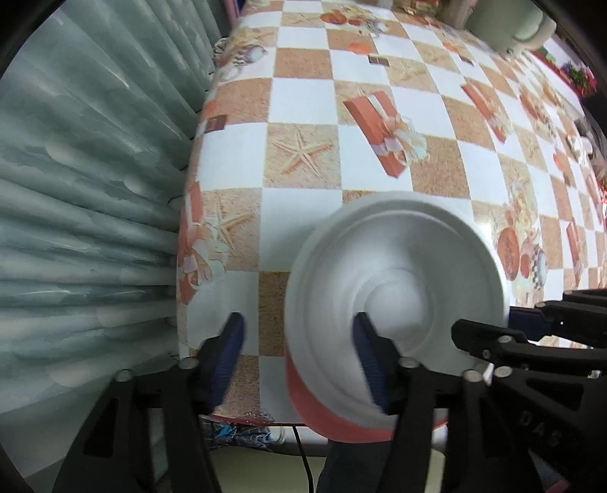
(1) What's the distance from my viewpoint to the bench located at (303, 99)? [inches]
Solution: 7.5 in
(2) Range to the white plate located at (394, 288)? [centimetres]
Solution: 15.0 cm
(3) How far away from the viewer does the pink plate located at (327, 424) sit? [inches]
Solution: 4.6 in
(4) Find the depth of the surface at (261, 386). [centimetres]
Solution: 16.9 cm
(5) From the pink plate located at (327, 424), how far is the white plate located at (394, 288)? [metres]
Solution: 0.101 m
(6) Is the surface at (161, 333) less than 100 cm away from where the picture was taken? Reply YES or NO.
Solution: YES
